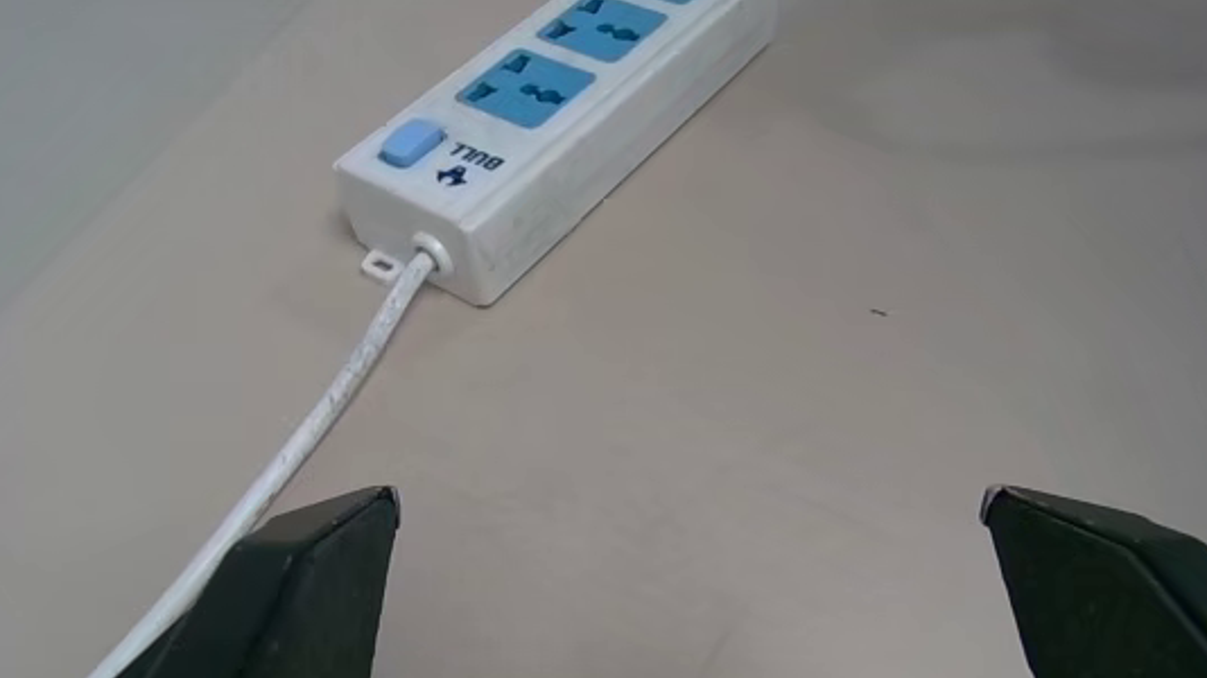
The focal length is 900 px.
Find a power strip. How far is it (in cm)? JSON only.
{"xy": [491, 168], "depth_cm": 25.8}
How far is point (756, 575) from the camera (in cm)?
22.3
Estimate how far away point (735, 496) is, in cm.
23.6
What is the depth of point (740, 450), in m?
0.243
